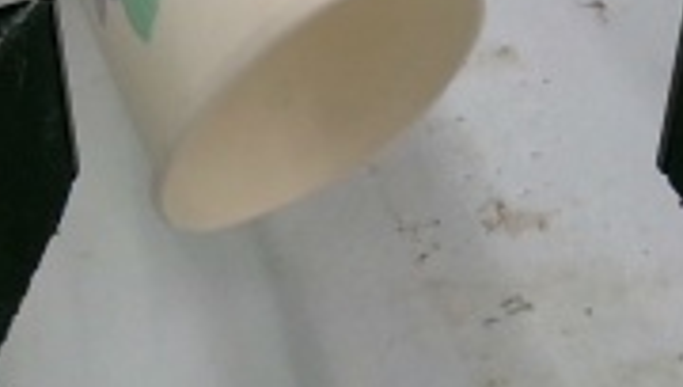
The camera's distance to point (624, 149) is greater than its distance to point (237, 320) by 0.044 m.
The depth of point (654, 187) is 0.276 m.
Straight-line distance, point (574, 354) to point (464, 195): 0.060 m.
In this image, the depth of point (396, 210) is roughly 0.267 m.
